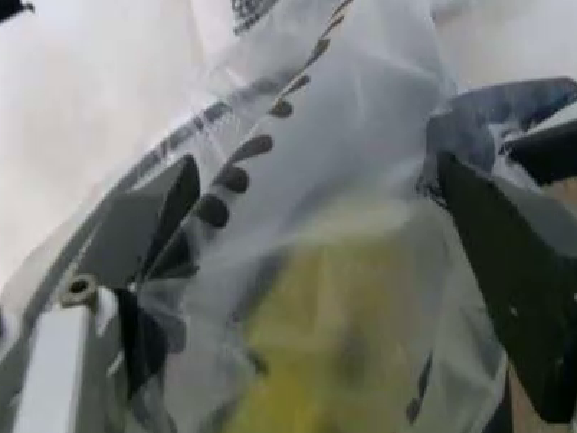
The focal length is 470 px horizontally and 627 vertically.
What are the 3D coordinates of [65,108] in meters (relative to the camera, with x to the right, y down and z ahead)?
(-0.271, -0.098, 0.549)

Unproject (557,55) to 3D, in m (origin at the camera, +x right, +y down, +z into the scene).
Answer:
(0.255, -0.115, 0.444)

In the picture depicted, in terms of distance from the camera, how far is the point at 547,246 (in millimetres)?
92

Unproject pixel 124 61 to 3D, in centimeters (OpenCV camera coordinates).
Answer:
(-18.3, -13.0, 50.4)

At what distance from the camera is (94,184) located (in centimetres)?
60.0

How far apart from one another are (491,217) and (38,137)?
598mm

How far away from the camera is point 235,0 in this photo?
337mm

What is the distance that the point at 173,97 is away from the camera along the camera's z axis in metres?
0.519

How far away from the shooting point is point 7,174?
61.7cm

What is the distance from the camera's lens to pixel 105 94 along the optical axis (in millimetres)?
530

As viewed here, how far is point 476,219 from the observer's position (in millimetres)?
118

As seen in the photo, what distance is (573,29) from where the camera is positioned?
16.94 inches

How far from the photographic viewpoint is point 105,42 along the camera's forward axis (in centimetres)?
49.7

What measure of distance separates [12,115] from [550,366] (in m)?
0.629
